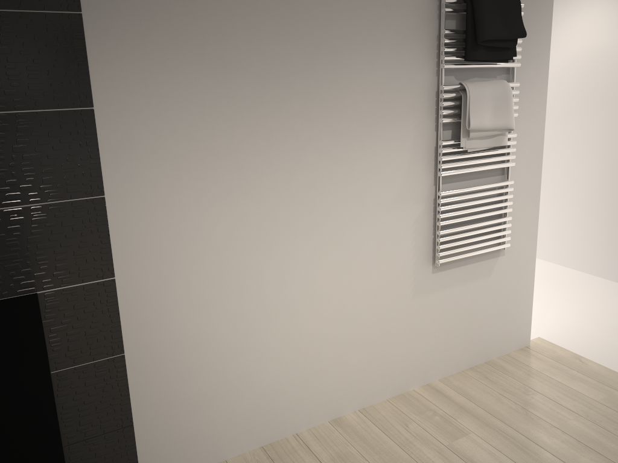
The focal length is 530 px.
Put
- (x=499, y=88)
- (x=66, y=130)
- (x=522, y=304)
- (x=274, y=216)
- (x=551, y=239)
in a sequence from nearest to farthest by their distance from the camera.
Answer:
1. (x=66, y=130)
2. (x=274, y=216)
3. (x=499, y=88)
4. (x=522, y=304)
5. (x=551, y=239)

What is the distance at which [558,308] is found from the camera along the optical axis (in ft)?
11.4

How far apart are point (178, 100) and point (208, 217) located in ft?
1.38

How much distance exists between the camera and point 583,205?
4000 millimetres

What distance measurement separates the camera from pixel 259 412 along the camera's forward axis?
2183 mm

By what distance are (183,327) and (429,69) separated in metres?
1.45

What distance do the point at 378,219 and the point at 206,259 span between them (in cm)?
77

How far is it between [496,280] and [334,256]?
1025mm

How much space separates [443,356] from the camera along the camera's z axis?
2.66 metres

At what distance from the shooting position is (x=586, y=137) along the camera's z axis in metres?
3.90

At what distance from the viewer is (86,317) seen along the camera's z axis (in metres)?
1.77

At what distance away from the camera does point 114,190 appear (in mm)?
1741

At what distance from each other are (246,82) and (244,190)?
0.38 meters

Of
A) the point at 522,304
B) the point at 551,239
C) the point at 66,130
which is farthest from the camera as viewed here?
the point at 551,239

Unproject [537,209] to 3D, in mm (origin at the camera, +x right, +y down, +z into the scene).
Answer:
(1194, -23, 2797)

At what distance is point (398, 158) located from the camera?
229cm

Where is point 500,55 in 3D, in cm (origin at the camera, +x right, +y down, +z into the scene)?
(84, -70, 235)

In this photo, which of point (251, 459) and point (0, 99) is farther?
point (251, 459)

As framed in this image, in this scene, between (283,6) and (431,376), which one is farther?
(431,376)

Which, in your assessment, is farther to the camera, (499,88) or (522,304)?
(522,304)

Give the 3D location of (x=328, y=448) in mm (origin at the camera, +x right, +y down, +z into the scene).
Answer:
(80, 962, 2195)

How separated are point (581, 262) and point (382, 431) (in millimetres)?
2578

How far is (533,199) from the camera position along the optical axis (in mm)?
2769
